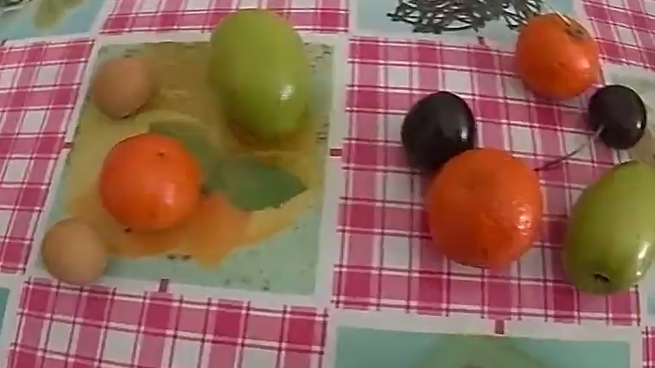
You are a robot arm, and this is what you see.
**If a plate must go to the right of both the orange tomato-like fruit near x=487, y=195 and the small round tan fruit near x=74, y=253 in the image, which one must it go beside, the orange tomato-like fruit near x=487, y=195 or the small round tan fruit near x=74, y=253?**
the orange tomato-like fruit

**When the small round tan fruit near x=74, y=253 and the orange tomato-like fruit near x=487, y=195 are slid together sideways, which edge of the small round tan fruit near x=74, y=253 makes contact, left or right?**
right

